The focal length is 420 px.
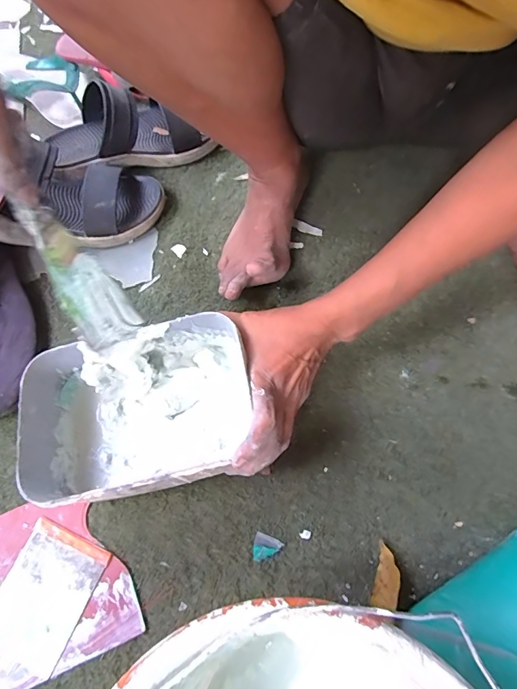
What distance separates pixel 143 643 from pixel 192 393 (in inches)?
8.61

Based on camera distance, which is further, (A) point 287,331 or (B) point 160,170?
(B) point 160,170

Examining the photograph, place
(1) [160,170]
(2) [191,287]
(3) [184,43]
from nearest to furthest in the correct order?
1. (3) [184,43]
2. (2) [191,287]
3. (1) [160,170]

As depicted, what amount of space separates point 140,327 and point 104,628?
10.35 inches

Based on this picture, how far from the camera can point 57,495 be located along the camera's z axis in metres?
0.367

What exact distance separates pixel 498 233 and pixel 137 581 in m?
0.413

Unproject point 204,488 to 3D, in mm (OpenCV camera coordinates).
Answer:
(-53, 141, 408)

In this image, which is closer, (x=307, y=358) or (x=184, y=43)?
(x=184, y=43)

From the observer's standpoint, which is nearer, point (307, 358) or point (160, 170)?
point (307, 358)

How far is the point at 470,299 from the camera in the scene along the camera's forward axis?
0.472 metres

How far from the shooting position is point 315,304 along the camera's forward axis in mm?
360

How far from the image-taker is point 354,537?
38.2cm

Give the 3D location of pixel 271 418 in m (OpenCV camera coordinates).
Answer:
(0.010, 0.056, 0.318)

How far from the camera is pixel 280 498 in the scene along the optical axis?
15.81 inches

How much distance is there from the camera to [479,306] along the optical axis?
466mm

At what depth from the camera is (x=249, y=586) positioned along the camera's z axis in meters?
0.371

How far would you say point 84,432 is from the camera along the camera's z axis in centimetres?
42.3

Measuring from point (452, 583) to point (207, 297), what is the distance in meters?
0.360

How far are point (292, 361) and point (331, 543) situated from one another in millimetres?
174

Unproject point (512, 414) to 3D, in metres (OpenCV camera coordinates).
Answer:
(0.250, 0.069, 0.412)

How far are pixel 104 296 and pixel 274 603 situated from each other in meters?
0.254

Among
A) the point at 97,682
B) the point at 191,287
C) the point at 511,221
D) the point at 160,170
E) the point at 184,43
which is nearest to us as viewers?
the point at 184,43

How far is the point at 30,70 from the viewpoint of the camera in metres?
0.630
